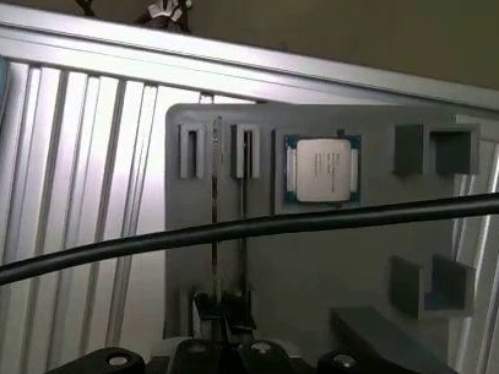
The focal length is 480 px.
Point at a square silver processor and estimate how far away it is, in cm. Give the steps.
Location: (323, 163)
Edges: (287, 170), (357, 170)
Apparent size = 357 - 287 = 70 px
True size ≈ 4.9 cm
Depth = focal length * true size / apparent size = 480 * 4.9 / 70 = 33.6 cm
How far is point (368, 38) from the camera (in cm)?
119.9
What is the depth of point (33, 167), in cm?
33.3
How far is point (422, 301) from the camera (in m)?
0.31
